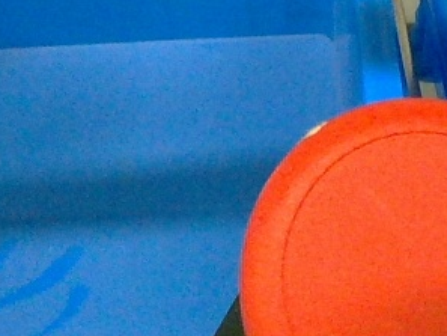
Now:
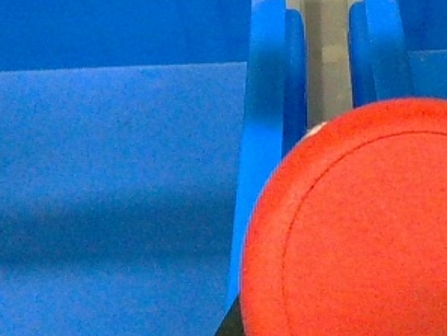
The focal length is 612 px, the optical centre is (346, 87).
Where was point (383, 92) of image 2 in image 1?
out of view
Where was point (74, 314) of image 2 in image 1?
[163, 266]
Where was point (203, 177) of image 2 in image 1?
[274, 140]
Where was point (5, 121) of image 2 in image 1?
[78, 91]
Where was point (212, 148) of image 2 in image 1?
[280, 114]
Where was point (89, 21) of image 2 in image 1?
out of view
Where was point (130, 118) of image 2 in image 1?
[198, 87]
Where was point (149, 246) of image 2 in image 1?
[228, 204]
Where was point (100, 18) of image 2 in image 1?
out of view
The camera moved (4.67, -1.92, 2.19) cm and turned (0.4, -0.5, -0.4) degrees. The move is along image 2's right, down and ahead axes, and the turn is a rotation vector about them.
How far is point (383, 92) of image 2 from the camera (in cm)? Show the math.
In image 1: out of view, so can't triangulate
Depth by eye ≈ 24.2 cm
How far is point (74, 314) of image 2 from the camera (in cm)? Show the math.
In image 1: (163, 266)
Lens distortion: small
With the camera's turn undone = (163, 266) rotated by (-0.4, 0.5, 0.4) degrees = (167, 269)
Shift in x = 167 - 74 = 93 px
Pixels from centre = 167 - 346 = -179 px
Depth = (focal length * move right - pixels from centre * move ahead) / shift = (612 * 4.67 - (-179) * 2.19) / 93 = (2858.04 - (-392.01)) / 93 = 3250.05 / 93 = 34.9 cm
